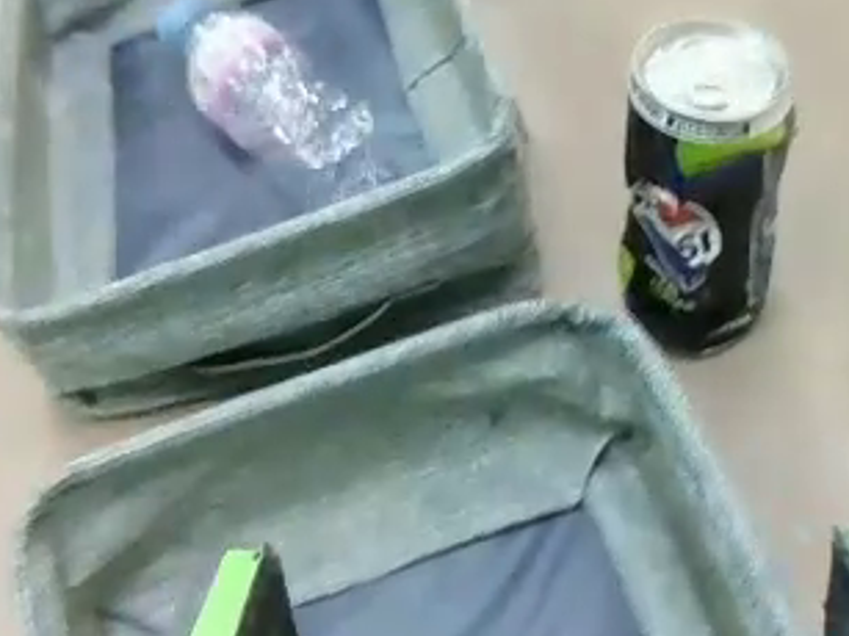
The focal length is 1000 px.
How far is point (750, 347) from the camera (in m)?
0.412
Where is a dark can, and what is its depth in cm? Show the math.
Pixel: (703, 186)
Edges: (626, 183), (777, 195)
Apparent span = √((777 − 626)² + (195 − 183)²) = 151 px
Real span ≈ 5.4 cm
Depth = focal length × real span ÷ apparent span = 1000 × 5.4 ÷ 151 = 35.8 cm
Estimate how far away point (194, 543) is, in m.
0.355
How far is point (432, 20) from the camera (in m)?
0.478
